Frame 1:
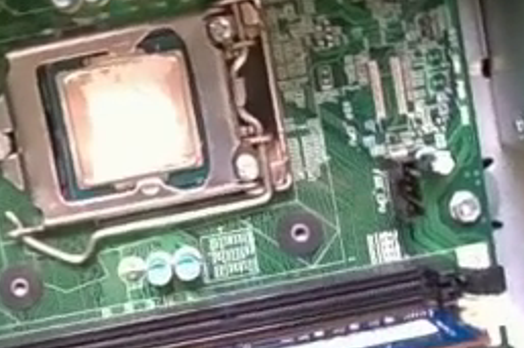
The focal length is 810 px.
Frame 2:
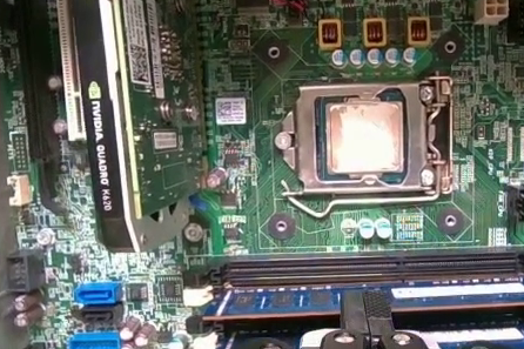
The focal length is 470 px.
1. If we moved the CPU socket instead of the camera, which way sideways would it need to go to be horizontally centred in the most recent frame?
left
